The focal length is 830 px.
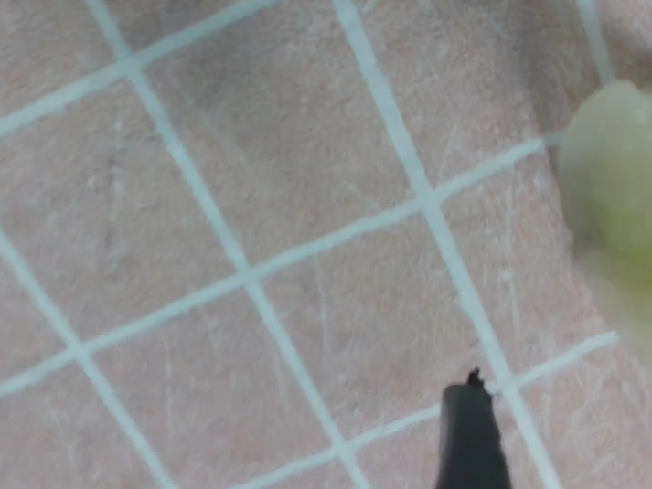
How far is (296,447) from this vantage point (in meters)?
0.200

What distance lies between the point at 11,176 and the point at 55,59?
0.086 feet

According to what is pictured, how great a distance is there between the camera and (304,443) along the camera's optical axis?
0.657 feet

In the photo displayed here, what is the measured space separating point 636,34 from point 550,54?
1.8 centimetres

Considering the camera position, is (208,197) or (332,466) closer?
(208,197)

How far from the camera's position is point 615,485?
21.3 cm

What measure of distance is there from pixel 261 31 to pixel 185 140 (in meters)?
0.027

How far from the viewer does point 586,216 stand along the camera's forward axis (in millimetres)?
180

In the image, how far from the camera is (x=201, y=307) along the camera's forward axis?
18.4 cm

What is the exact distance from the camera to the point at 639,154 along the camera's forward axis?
0.561ft

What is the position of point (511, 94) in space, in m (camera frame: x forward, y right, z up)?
(0.172, 0.038, 0.031)

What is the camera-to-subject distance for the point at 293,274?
18.3 centimetres

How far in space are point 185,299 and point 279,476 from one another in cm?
5.3

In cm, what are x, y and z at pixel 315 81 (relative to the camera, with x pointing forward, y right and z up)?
(16.8, -0.2, 3.3)

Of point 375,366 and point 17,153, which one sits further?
point 375,366

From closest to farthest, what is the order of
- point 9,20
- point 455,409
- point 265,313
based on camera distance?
point 455,409 < point 9,20 < point 265,313

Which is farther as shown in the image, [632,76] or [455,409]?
[632,76]

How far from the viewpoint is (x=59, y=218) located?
0.174 meters

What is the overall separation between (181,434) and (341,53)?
9.6 centimetres

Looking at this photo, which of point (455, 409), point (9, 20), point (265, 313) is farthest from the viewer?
point (265, 313)

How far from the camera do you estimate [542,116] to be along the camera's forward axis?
174mm

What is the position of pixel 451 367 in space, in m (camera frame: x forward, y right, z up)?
(0.195, 0.029, -0.029)

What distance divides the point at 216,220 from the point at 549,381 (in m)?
0.088
